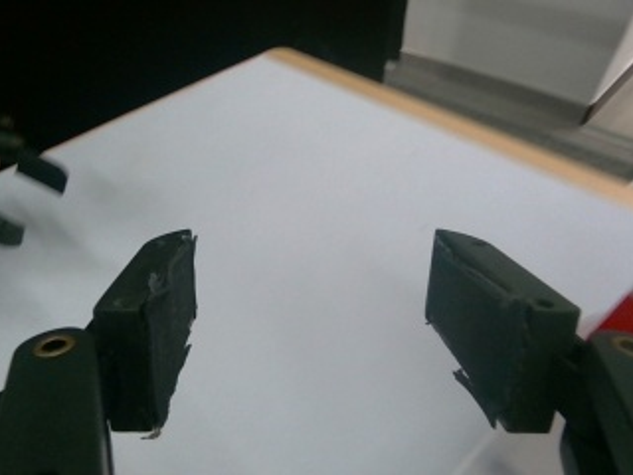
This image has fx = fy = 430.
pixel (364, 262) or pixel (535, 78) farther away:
Pixel (535, 78).
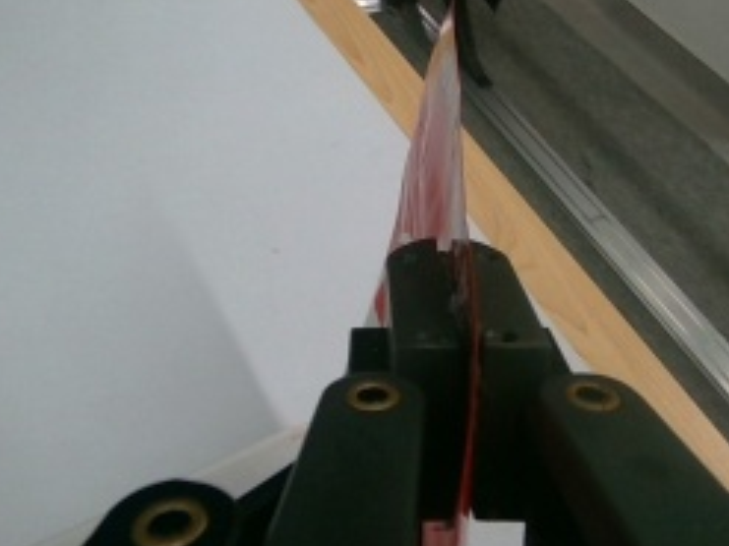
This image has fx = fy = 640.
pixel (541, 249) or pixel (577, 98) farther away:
Pixel (577, 98).
